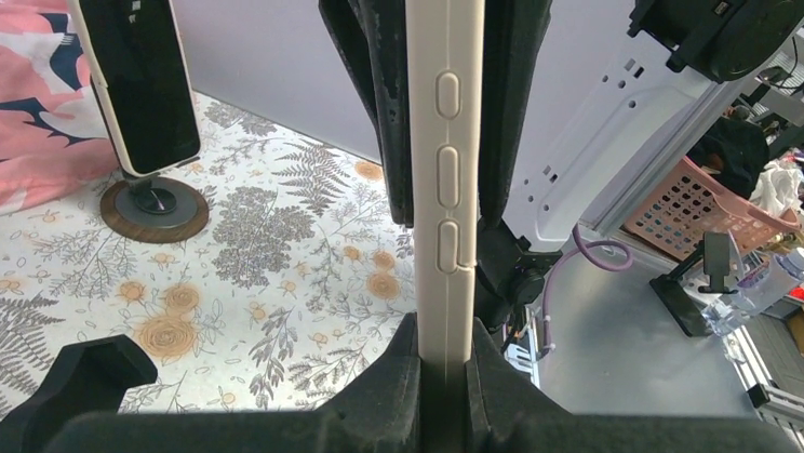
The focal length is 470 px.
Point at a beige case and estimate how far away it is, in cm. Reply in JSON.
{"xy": [99, 83], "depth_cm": 35.2}
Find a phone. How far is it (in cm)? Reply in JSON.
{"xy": [125, 27], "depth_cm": 35.1}
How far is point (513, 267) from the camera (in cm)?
44.6
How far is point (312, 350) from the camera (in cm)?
43.9
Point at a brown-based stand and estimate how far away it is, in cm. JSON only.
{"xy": [153, 208], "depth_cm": 45.8}
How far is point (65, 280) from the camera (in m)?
0.385
